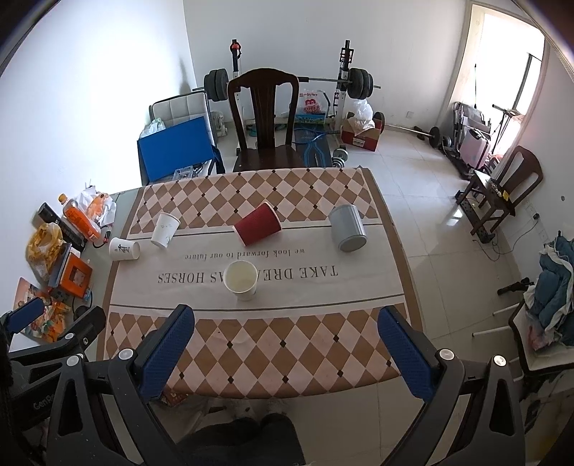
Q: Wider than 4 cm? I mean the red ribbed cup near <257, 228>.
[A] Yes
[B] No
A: A
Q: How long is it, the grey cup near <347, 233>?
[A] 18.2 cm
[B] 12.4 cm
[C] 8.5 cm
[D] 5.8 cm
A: B
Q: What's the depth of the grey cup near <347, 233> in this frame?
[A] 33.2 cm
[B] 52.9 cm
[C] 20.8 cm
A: B
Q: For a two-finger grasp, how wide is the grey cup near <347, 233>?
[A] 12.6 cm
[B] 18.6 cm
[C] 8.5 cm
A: C
